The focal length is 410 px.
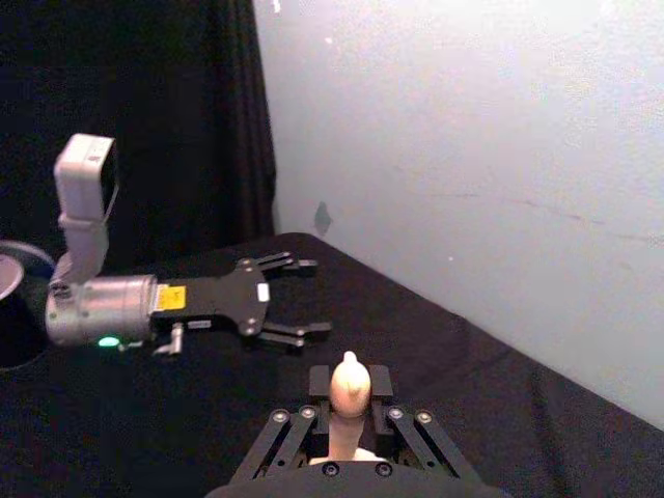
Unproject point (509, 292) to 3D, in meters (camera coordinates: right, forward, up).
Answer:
(0.214, 0.483, -0.051)

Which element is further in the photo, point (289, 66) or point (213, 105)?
point (213, 105)

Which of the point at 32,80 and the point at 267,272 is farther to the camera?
the point at 32,80

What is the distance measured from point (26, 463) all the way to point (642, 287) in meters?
0.57

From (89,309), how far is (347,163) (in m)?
0.48

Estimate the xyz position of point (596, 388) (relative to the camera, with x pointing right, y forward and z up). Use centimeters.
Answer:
(27.7, 42.1, -14.5)

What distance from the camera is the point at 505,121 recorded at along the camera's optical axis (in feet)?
1.44

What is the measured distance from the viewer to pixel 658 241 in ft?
1.13

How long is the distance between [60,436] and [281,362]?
8.87 inches

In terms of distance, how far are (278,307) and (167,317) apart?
0.918 feet

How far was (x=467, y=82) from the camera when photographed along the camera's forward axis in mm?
467

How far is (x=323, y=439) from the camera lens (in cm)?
13.0

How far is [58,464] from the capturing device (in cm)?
35.2

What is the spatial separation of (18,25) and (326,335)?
2.528 feet

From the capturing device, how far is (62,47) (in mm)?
724

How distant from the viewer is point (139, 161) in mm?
842

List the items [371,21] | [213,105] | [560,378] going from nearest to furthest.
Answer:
[560,378] → [371,21] → [213,105]

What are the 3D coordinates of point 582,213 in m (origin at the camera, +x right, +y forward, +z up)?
(0.245, 0.393, 0.035)

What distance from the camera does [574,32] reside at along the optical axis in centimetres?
36.1

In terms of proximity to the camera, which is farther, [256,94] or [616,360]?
[256,94]

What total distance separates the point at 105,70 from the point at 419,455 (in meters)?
0.89

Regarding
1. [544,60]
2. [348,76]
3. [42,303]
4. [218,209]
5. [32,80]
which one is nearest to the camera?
[42,303]

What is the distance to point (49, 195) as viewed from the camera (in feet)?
2.55
